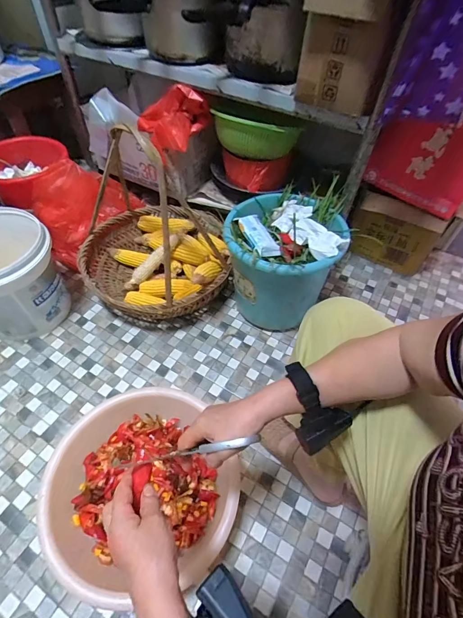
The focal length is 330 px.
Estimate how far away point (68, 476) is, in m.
0.590
